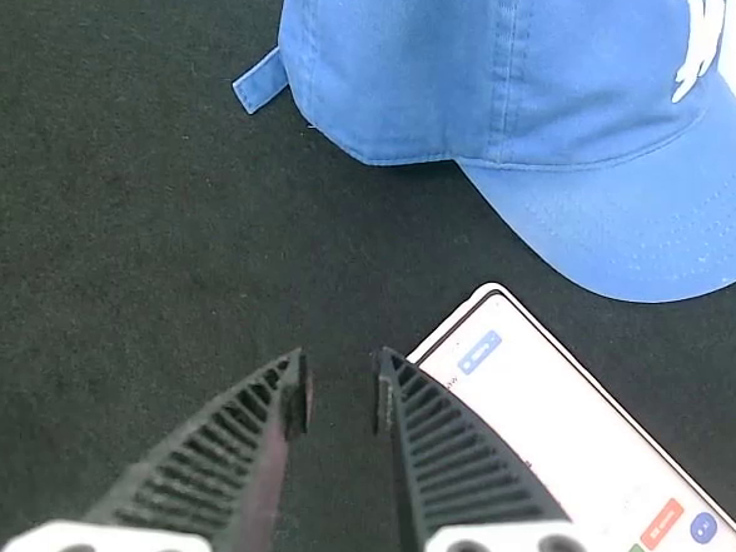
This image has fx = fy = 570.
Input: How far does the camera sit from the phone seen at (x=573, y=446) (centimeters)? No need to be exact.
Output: Approximately 25 cm.
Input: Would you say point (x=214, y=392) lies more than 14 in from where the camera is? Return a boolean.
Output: False
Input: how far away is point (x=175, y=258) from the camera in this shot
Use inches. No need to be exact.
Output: Approximately 9 in.
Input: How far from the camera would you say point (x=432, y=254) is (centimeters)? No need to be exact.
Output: Approximately 25 cm.
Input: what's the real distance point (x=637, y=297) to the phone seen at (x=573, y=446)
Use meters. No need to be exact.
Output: Approximately 0.07 m.
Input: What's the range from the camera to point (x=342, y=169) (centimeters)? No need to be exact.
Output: Approximately 25 cm.
